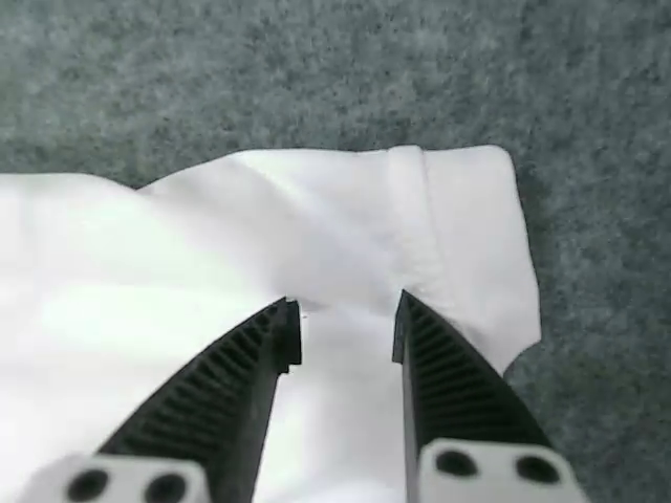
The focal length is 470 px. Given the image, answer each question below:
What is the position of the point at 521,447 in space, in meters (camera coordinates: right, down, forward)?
(0.032, 0.033, 0.079)

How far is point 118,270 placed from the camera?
0.437 ft

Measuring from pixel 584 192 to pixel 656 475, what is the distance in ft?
0.311

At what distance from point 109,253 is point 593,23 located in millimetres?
137

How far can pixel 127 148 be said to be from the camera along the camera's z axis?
13.1cm

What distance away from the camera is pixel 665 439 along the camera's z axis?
143 millimetres

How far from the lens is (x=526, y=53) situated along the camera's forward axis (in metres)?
0.117

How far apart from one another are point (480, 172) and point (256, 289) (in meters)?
0.068

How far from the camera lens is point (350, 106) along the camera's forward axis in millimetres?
124

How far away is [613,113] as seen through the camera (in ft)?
0.394

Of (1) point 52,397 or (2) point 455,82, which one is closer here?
(2) point 455,82

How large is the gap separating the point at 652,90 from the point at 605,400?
8.7cm

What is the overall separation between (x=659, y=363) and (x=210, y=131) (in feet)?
0.467

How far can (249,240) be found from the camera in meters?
0.128

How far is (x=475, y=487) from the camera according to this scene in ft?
0.231

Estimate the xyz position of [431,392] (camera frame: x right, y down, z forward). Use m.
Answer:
(0.020, 0.029, 0.094)

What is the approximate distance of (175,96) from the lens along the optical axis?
4.97 inches

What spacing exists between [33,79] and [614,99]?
0.495 feet

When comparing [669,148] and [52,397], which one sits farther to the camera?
[52,397]

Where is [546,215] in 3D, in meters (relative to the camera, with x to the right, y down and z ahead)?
(0.058, -0.008, 0.128)
